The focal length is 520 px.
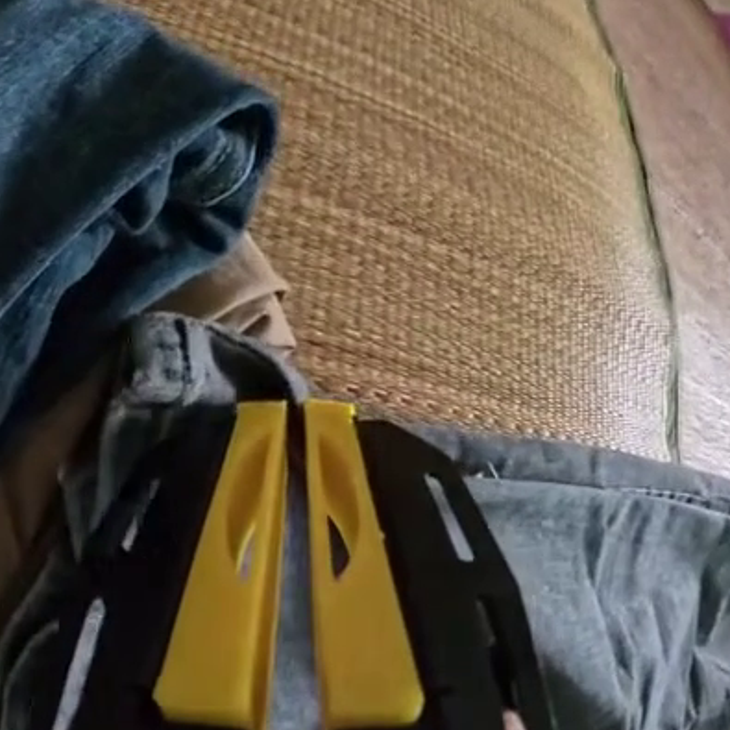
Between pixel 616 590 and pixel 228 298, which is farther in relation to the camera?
pixel 616 590

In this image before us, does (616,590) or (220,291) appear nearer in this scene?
(220,291)

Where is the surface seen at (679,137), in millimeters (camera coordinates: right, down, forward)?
(581, -415, 817)

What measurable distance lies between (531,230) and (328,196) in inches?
8.50

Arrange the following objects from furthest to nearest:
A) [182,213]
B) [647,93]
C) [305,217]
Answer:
1. [647,93]
2. [305,217]
3. [182,213]

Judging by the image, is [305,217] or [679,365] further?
[679,365]

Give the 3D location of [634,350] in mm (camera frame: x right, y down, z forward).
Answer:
(301, -19, 542)

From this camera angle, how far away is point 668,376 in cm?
58.3

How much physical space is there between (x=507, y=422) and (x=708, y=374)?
468mm

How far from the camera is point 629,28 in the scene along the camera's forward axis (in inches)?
32.88

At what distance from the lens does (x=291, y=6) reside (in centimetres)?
36.6

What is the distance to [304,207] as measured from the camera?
33.8 cm

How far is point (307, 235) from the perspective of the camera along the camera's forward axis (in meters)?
0.336

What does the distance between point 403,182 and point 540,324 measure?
0.566 feet

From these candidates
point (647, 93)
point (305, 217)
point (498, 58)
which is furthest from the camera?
point (647, 93)

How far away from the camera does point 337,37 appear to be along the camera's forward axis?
0.385 metres

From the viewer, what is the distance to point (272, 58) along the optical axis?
346 millimetres

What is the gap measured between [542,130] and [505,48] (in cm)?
10.7

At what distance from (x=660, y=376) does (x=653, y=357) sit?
2.5 centimetres

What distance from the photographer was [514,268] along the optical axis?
443mm

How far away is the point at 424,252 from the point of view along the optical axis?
1.276 ft

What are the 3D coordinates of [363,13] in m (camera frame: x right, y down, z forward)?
(0.006, -0.313, 0.408)

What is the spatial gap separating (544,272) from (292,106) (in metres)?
0.265
